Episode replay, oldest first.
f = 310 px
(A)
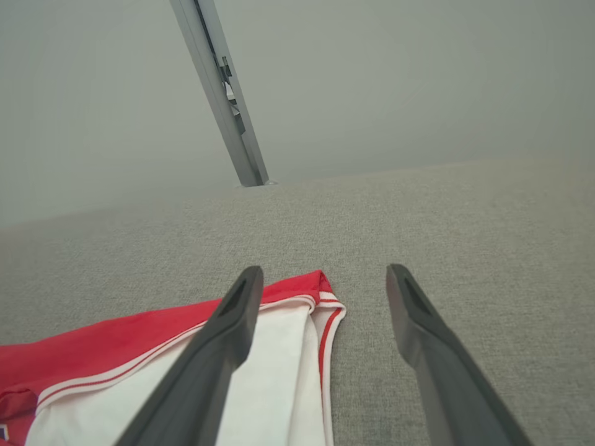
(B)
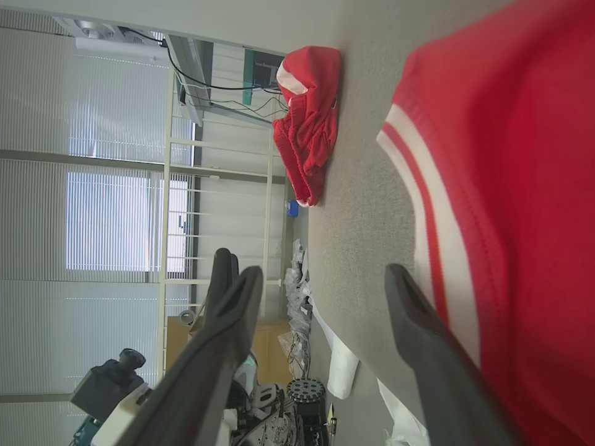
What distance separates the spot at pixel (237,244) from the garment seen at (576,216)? approximately 231.9cm
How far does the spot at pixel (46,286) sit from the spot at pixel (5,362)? approximately 61.7cm
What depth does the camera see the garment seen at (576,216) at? approximately 8.3cm
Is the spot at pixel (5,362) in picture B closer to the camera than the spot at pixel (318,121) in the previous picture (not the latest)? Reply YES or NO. NO
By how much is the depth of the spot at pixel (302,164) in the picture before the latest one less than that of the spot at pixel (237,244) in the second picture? 164.7cm
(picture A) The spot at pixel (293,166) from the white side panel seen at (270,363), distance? approximately 56.6cm
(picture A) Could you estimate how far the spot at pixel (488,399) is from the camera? approximately 5.7cm
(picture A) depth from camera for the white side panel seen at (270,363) approximately 16.5cm
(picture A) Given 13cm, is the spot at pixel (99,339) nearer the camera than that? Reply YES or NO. NO
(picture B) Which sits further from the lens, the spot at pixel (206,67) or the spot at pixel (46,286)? the spot at pixel (46,286)
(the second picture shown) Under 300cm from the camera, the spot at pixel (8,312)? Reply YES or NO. YES
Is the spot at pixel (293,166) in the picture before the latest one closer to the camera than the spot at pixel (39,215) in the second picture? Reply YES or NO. YES
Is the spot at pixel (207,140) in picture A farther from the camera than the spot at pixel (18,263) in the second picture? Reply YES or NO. NO
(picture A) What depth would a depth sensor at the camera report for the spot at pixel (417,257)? approximately 22.6cm
